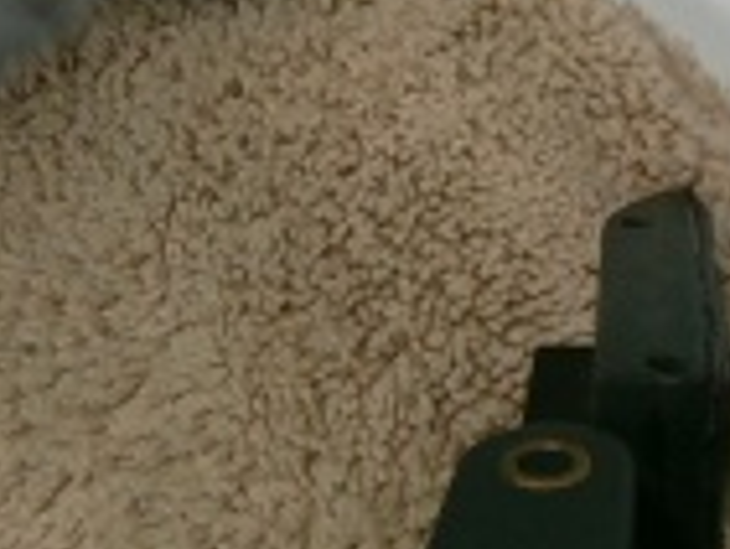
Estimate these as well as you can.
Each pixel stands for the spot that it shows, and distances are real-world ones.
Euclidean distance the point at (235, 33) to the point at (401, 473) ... 0.07m
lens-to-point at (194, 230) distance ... 0.13m
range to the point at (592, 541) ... 0.06m
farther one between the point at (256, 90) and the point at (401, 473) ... the point at (256, 90)
